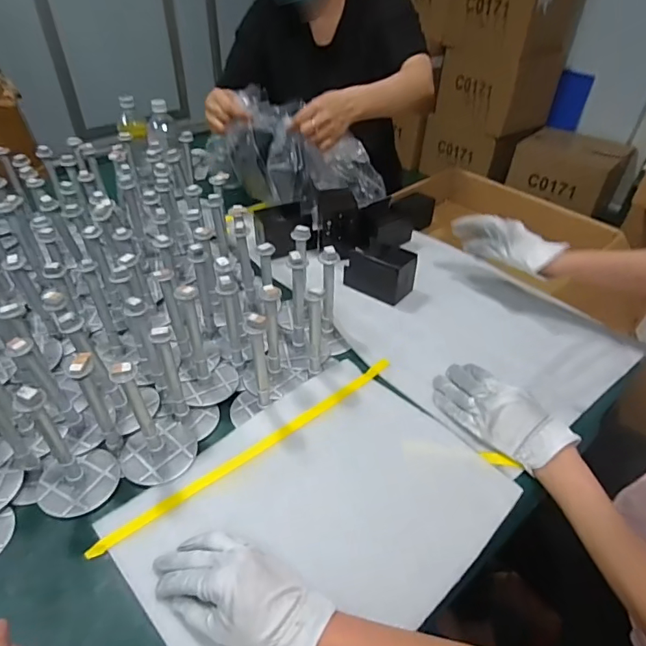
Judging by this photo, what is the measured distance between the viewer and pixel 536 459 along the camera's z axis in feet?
1.802

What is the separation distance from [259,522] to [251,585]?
113mm

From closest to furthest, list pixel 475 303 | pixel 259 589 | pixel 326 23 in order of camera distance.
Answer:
1. pixel 259 589
2. pixel 475 303
3. pixel 326 23

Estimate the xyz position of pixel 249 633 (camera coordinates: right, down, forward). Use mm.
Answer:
(-63, 268, 369)

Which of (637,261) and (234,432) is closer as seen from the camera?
(234,432)

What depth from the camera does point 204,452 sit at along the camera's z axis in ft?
1.880

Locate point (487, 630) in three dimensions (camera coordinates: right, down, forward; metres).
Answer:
(0.312, 0.584, 0.824)

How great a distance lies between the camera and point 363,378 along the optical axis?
68.4cm

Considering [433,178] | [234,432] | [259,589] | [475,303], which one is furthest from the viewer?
[433,178]

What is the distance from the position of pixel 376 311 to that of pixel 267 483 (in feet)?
1.235

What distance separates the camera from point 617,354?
73.6cm

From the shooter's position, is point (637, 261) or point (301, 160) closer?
point (637, 261)

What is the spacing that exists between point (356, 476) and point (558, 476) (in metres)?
0.234

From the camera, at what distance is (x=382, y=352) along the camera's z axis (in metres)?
0.737

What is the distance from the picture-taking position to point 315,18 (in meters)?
1.200

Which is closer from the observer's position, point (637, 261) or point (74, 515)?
point (74, 515)

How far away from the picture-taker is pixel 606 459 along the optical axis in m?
0.693

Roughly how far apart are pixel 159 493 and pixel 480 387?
1.409 feet

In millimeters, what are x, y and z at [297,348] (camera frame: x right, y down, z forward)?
(-40, 44, 724)

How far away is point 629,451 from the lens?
72.4 centimetres

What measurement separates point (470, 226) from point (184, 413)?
1.907 ft

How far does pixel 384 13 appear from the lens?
3.851 ft

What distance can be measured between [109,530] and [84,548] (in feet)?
0.099
